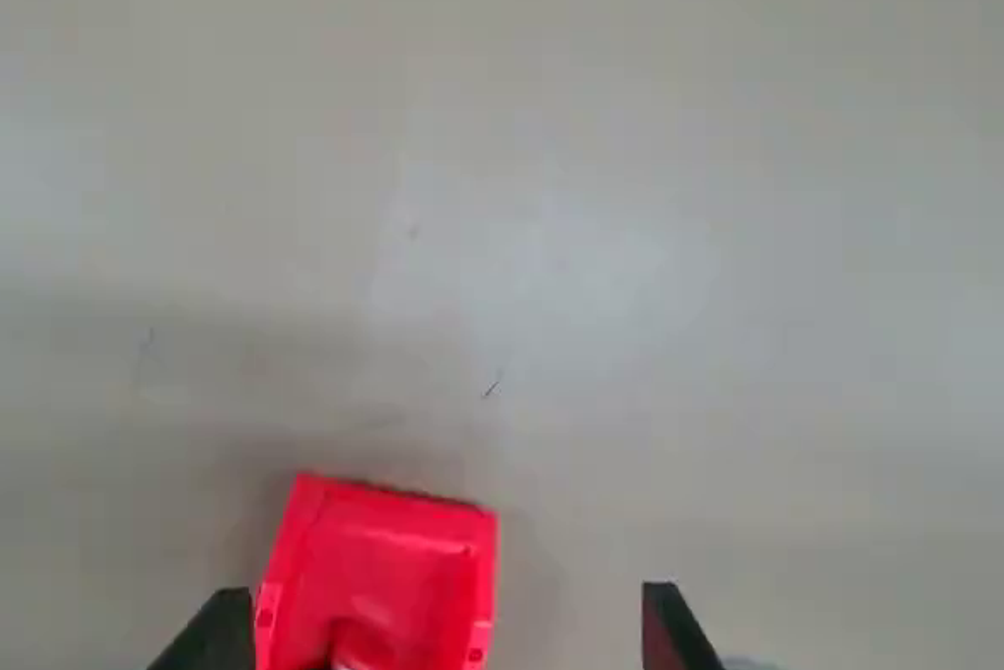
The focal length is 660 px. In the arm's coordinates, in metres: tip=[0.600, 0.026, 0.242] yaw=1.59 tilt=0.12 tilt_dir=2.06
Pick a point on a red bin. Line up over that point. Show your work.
Red bin: at (454, 626)
Going straight down, the gripper lands at: (432, 429)
Gap right in the image ≈ 0.009 m
Gap up in the image ≈ -0.102 m
Image right, in the arm's axes = (cos(yaw), sin(yaw)) = (cos(1.59), sin(1.59)) = (-0.019, 1.000)
Image up, in the arm's axes = (-sin(yaw), cos(yaw)) = (-1.000, -0.019)
Move = gap right * image right + gap up * image up = 0.009 * (-0.019, 1.000) + (-0.102) * (-1.000, -0.019) = (0.102, 0.011) m
Target = tip + move = (0.600, 0.026) + (0.102, 0.011) = (0.702, 0.037) m
Length of the move = sqrt(0.102^2 + 0.011^2) = 0.103 m
Lined up before the move (within 0.02 m)? 0.103 >= 0.02, so no
